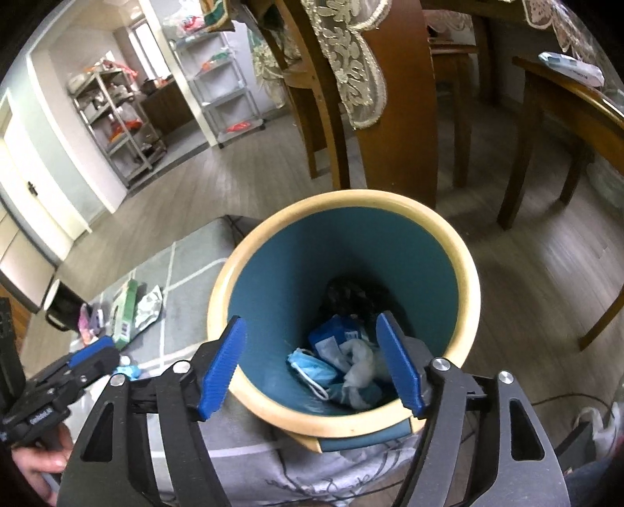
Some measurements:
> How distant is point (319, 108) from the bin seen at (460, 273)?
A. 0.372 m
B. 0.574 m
A
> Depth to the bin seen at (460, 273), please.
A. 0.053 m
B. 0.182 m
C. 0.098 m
B
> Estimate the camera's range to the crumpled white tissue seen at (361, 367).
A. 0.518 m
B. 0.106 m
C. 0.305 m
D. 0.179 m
C
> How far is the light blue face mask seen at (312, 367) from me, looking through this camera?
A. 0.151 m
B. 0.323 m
B
